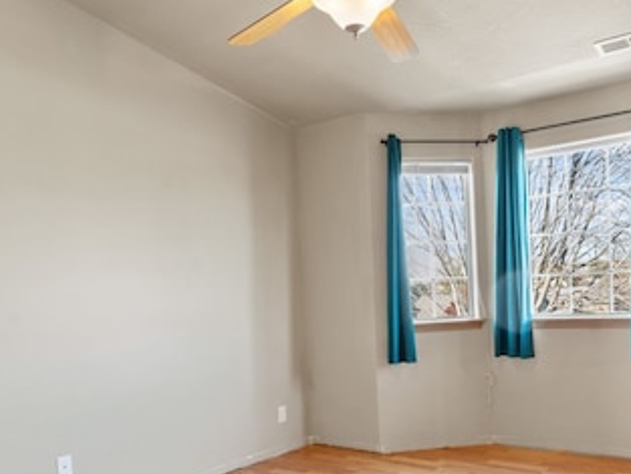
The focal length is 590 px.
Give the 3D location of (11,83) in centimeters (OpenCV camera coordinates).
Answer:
(-151, -77, 333)

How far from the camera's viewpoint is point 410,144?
4381 millimetres

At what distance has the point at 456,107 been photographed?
4.28 metres

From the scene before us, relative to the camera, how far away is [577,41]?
10.4 feet

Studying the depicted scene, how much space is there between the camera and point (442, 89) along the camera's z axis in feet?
12.9

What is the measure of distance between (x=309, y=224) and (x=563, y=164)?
1965mm

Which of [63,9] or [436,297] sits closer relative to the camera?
[63,9]

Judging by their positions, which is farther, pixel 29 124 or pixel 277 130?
pixel 277 130

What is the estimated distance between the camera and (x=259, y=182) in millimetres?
4501

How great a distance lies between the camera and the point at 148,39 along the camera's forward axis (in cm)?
386

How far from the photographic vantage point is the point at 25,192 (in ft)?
10.9

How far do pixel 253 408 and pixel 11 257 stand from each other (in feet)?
6.10

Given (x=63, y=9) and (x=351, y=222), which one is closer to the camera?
(x=63, y=9)

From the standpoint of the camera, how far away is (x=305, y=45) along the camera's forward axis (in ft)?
11.9

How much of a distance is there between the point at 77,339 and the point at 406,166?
247 cm

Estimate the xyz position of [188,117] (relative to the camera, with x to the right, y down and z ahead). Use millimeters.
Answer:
(-801, -771, 4102)

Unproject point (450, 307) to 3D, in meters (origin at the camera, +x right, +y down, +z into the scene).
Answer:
(1.04, 0.54, 4.36)

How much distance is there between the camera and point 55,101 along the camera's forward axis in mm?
3487

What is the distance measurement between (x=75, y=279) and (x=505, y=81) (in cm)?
282

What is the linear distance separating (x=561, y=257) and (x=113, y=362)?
300 cm

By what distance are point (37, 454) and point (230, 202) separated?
6.29ft
